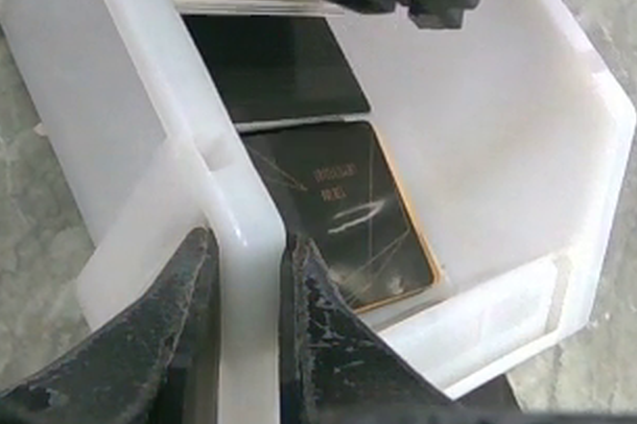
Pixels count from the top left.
Q1. Before I go further, how long is the credit cards?
A) 3.1 centimeters
B) 9.5 centimeters
C) 1.8 centimeters
D) 5.5 centimeters
A1. D

Q2. Give the depth of the credit cards relative to the camera.
A) 5.2 centimeters
B) 11.0 centimeters
C) 23.1 centimeters
A2. C

